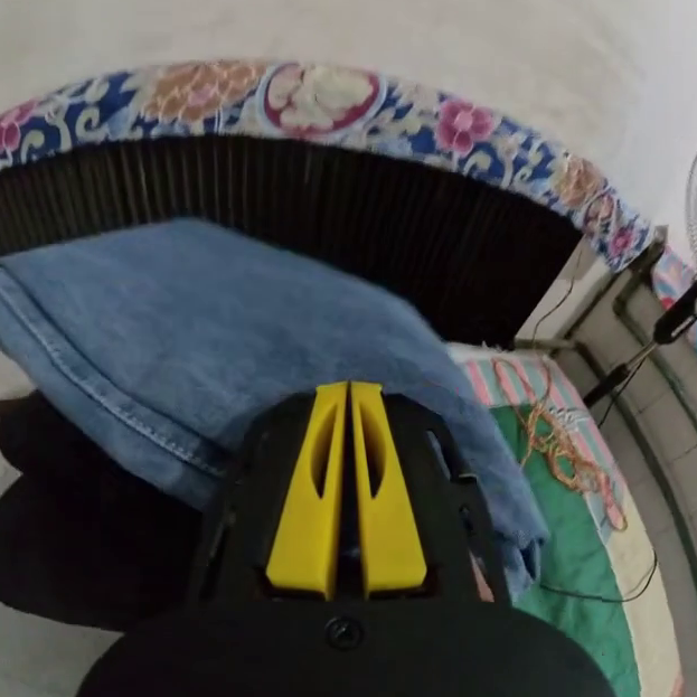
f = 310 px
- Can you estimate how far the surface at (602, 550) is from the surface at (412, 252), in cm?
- Just about 88.4 cm.
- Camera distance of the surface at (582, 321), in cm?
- It's 125.4 cm away.
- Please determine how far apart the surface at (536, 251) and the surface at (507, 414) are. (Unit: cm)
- It's about 47.9 cm.
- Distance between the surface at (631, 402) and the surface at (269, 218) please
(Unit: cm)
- Around 153.8 cm.
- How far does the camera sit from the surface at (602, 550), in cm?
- Roughly 49.7 cm from the viewpoint.
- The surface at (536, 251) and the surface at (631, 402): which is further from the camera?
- The farther one is the surface at (631, 402).
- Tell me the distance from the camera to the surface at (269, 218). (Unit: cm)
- About 62.1 cm.
